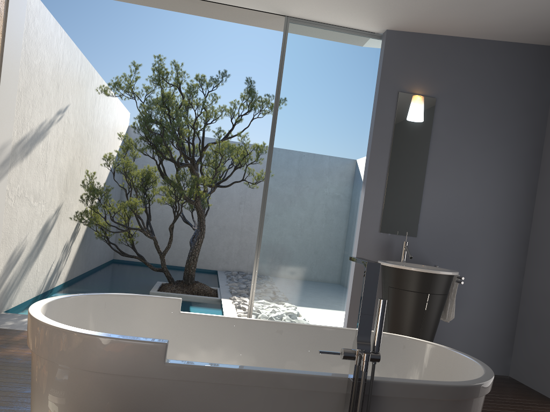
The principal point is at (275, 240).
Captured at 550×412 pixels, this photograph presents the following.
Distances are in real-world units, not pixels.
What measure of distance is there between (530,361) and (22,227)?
5.02m

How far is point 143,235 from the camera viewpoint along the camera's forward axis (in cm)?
984

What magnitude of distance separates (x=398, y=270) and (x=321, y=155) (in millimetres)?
1280

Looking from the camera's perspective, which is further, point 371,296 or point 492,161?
point 492,161

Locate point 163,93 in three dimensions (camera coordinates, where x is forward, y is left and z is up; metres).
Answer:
(6.35, 1.50, 1.96)

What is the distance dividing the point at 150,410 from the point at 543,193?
4.11 m

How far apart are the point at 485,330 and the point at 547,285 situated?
69 centimetres

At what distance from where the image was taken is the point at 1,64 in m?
3.90

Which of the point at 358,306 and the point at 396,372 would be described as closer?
the point at 396,372

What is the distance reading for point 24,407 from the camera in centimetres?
260

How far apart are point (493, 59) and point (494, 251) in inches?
69.8

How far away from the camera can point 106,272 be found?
8.15 meters

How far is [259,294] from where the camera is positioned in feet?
14.1

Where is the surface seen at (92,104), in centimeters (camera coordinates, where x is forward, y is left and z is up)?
(679, 261, 194)

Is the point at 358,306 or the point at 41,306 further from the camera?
the point at 358,306

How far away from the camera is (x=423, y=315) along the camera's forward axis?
3.72 m

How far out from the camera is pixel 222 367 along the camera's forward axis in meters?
1.73

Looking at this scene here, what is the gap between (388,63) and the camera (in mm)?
4226

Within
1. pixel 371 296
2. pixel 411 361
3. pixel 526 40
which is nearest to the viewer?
pixel 371 296

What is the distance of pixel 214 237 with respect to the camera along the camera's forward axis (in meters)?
10.0

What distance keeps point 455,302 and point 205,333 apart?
245 cm

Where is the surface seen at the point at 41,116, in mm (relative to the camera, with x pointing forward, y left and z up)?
(4899, 2412, 1283)

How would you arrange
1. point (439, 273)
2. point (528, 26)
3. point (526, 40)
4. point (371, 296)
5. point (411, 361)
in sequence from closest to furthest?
point (371, 296)
point (411, 361)
point (439, 273)
point (528, 26)
point (526, 40)
